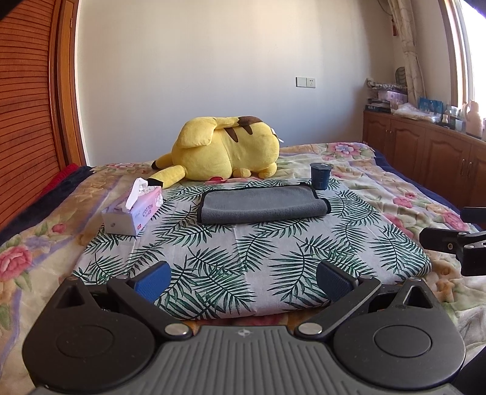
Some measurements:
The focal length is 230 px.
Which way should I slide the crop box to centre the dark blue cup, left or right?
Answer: right
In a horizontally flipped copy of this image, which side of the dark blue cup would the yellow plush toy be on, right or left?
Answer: right
